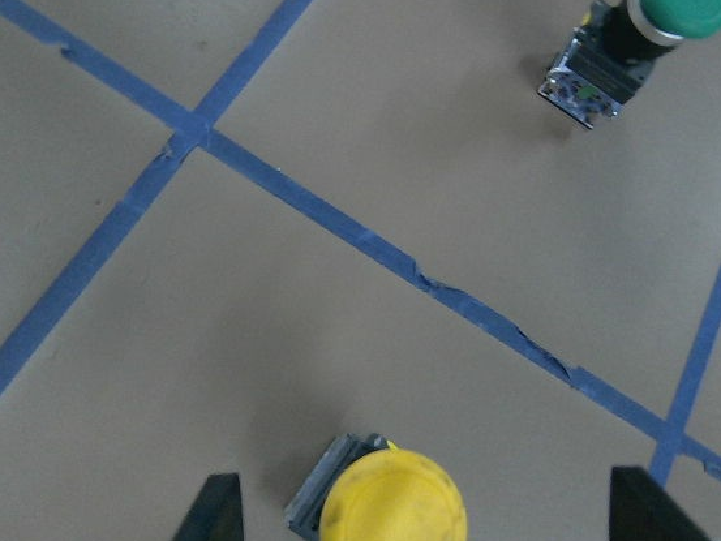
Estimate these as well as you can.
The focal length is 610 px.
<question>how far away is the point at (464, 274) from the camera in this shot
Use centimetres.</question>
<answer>25.5 centimetres</answer>
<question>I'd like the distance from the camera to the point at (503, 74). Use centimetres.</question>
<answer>28.2 centimetres</answer>
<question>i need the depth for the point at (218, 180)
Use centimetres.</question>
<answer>24.2 centimetres</answer>
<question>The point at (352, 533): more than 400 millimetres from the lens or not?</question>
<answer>No</answer>
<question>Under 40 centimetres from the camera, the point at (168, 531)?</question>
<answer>Yes</answer>
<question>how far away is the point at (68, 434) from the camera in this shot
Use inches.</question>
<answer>8.3 inches</answer>
